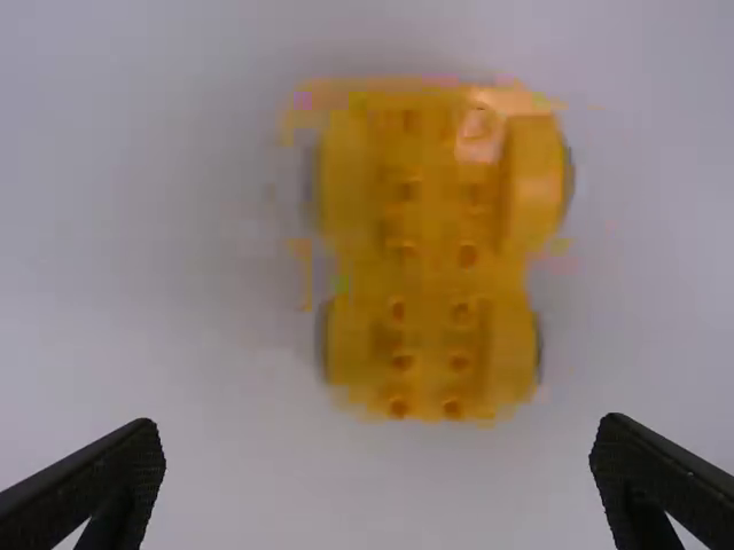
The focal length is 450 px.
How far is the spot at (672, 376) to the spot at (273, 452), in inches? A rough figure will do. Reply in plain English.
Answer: Measured point to point, the spot at (672, 376) and the spot at (273, 452) are 6 inches apart.
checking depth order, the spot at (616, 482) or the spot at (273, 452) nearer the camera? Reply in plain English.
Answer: Between the spot at (616, 482) and the spot at (273, 452), the one more in the foreground is the spot at (616, 482).
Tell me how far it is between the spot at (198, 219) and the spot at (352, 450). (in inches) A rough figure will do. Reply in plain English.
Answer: A string stretched from the spot at (198, 219) to the spot at (352, 450) would measure 4 inches.
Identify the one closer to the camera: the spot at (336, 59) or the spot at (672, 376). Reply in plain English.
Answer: In the comparison between the spot at (336, 59) and the spot at (672, 376), the closer to the camera is the spot at (336, 59).
